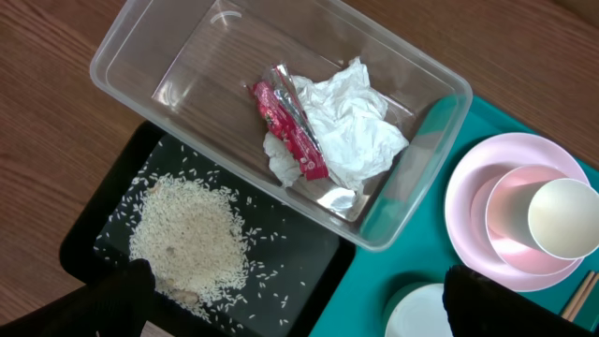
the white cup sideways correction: Right by 9.1 inches
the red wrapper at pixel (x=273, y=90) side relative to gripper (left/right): Left
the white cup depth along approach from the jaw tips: 6.6 inches
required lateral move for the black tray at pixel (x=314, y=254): Right
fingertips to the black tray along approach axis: 8.3 inches
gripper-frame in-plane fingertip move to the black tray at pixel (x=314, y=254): Right by 0.7 inches and down by 7.0 inches
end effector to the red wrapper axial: 10.1 inches
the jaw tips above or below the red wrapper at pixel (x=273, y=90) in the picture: Below
